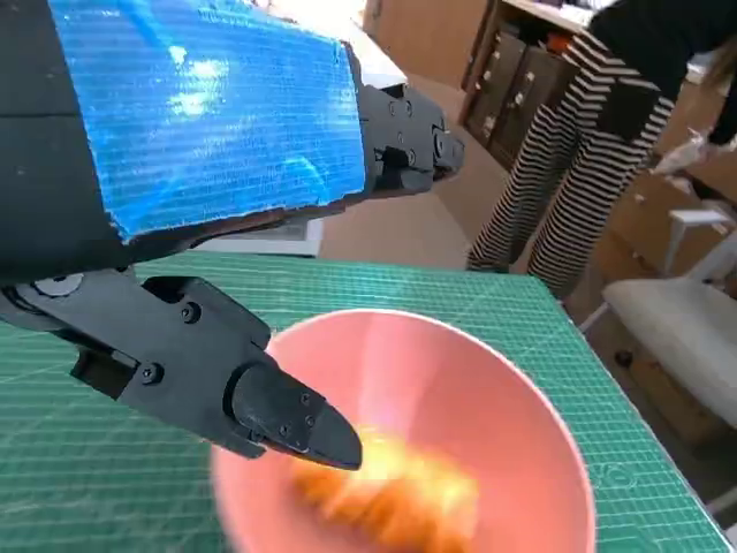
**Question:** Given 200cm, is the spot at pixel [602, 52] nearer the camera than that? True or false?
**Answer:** True.

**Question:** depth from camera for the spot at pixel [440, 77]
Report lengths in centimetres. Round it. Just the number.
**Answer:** 313

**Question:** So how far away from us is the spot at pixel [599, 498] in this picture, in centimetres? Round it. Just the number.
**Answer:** 35

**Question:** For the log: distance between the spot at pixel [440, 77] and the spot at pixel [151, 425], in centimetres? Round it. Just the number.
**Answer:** 326

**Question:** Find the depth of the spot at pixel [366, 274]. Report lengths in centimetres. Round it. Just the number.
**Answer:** 51

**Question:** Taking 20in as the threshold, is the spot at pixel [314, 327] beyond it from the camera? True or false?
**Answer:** False.

